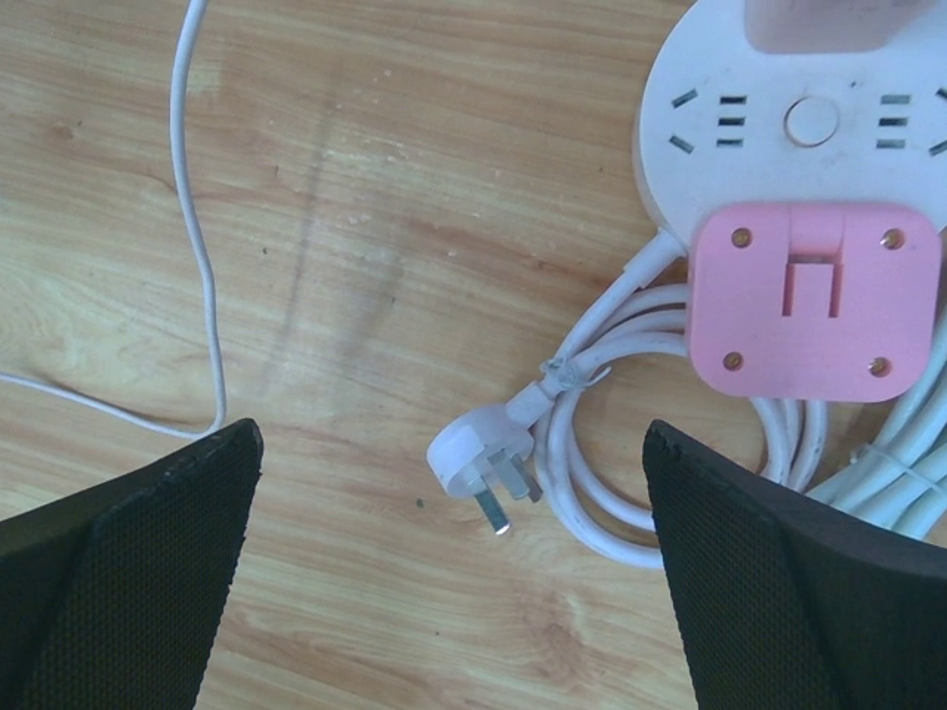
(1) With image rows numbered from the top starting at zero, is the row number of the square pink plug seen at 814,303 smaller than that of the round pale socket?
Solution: No
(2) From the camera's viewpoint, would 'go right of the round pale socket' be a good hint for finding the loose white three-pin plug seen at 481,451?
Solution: No
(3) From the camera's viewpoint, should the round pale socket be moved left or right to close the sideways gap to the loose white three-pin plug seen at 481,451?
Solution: Left
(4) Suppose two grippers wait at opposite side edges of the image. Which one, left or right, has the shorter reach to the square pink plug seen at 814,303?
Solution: Right
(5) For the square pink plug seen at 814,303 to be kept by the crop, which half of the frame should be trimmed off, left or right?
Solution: Left
